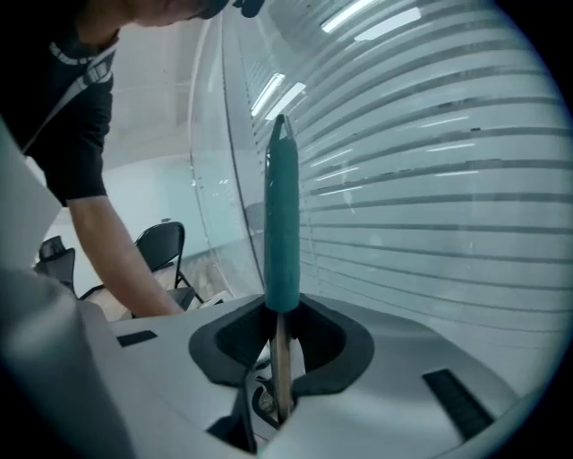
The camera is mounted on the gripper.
Query: How far off is the point @ (x=282, y=225) from whoever took this picture?
Result: 7.7 cm
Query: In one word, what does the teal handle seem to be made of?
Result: Plastic
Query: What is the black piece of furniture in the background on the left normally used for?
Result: Sitting on
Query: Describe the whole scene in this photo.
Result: A gripper with black jaws holds an upright tool with a teal handle in a bright room. On the left, a person in a dark short-sleeved top reaches downward, with black chairs behind them. On the right is a clear panel with pale horizontal slats.
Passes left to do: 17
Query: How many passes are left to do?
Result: There are 17 passes left to do.
